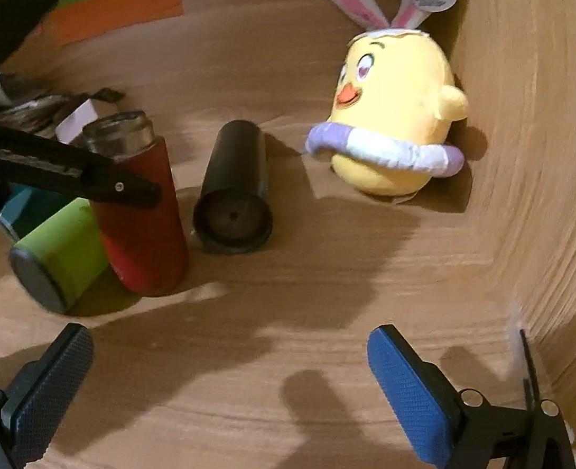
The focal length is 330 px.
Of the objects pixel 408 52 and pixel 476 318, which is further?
pixel 408 52

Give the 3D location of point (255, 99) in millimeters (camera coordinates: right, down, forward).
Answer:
(-39, -181, 411)

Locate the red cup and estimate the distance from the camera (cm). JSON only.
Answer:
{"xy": [143, 214], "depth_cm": 19.0}

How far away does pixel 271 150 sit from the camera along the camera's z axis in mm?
450

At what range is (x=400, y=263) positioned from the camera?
0.844ft

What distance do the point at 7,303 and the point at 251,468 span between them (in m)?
0.253

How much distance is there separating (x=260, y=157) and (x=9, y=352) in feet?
0.932

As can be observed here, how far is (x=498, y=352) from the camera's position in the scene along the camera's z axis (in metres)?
0.177

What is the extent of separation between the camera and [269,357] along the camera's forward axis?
0.613 feet

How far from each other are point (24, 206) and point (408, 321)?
0.368 meters

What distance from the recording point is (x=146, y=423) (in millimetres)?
144

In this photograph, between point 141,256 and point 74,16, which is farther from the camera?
point 74,16

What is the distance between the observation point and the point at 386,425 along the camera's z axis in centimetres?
14.8

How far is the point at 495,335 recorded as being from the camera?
189 mm

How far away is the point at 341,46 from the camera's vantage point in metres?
0.366

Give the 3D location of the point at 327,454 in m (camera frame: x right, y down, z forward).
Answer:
(0.025, 0.108, 0.135)

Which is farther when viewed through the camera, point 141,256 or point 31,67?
point 31,67

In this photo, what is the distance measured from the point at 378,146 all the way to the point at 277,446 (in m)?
0.226
